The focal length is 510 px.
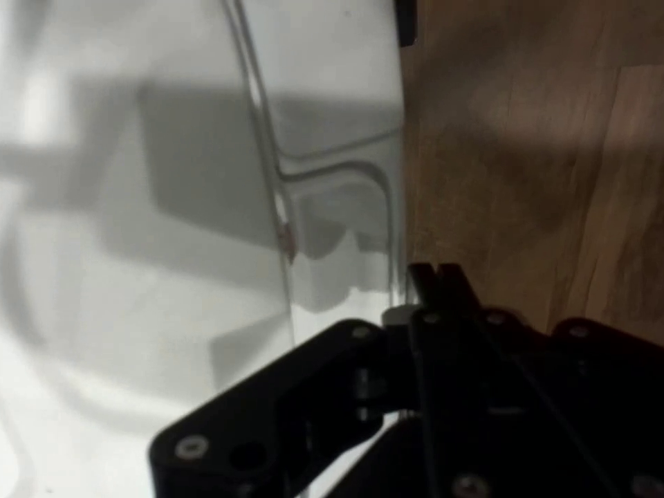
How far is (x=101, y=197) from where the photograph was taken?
0.407ft

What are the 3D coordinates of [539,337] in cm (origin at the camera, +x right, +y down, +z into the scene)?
(5.0, 2.1, 12.0)

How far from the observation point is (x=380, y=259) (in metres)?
0.165

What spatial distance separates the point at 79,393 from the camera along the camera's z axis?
147 mm

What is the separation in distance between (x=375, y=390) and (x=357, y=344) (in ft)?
0.051

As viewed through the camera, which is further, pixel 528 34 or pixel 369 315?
pixel 528 34

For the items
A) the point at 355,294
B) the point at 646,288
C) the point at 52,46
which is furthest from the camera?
the point at 646,288

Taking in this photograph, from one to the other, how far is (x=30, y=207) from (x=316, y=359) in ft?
0.247

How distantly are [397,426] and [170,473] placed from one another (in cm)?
4.0

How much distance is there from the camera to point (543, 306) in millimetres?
1032

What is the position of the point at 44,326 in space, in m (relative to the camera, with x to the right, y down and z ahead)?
(-0.075, 0.020, 0.135)

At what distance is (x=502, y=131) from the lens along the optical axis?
0.824 metres

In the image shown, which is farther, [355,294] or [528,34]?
[528,34]

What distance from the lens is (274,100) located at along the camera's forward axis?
129mm

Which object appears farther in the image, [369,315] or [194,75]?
[369,315]

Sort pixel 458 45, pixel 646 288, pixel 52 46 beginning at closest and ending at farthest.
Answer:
pixel 52 46 < pixel 458 45 < pixel 646 288

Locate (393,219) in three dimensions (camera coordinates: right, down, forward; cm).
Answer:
(2.0, -0.9, 16.3)

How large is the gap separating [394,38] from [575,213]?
36.21 inches

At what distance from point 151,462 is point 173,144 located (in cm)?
7.4

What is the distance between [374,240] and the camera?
0.161m

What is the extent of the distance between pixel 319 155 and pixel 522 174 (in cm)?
81.4

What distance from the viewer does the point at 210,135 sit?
0.126 metres

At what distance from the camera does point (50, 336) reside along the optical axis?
13.7 centimetres
